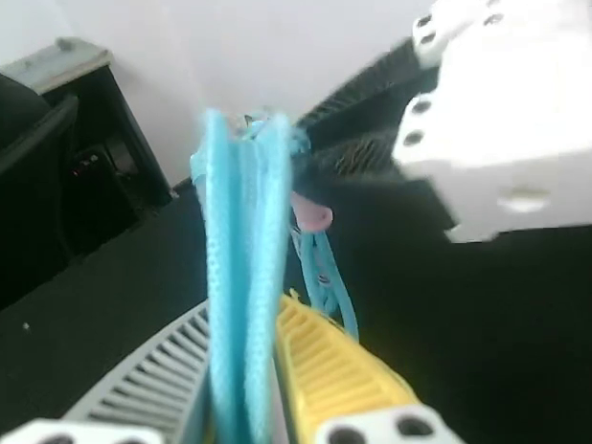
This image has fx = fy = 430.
Input: Range to the point at [439, 385]? (in m)
Output: Roughly 0.291 m
Input: Range to the point at [307, 358]? (in m)
Output: Roughly 0.094 m
Input: Range to the point at [528, 366]? (in m)
Output: Roughly 0.283 m
Input: Range to the point at [191, 94]? (in m)
Output: Roughly 1.744 m
